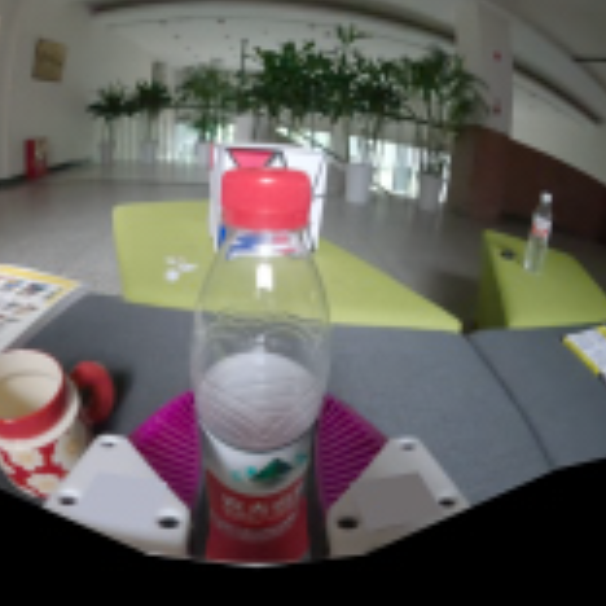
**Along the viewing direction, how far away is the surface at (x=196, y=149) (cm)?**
524.2 centimetres, roughly.

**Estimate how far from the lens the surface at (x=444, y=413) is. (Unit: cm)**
Roughly 33.5 centimetres.

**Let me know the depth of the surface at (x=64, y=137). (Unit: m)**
Estimated at 4.022 metres.

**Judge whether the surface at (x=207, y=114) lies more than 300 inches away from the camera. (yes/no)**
No.

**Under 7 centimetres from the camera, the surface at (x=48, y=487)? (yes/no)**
No.

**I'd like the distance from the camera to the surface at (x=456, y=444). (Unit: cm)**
It's about 29.2 centimetres away.

